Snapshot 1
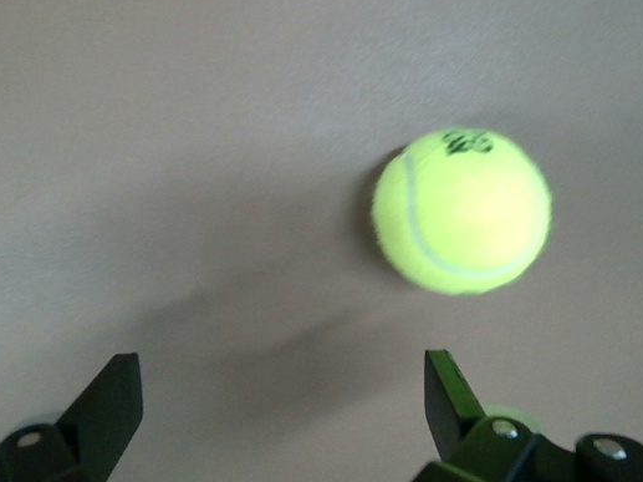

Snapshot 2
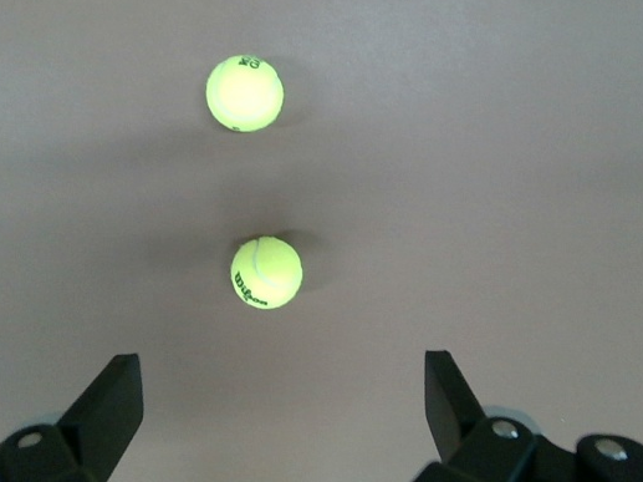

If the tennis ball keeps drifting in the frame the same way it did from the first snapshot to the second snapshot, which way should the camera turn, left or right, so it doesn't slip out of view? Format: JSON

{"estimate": "left"}

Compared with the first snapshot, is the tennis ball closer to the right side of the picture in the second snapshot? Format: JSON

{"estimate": "no"}

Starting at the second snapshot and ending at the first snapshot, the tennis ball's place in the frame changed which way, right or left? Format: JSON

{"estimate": "right"}

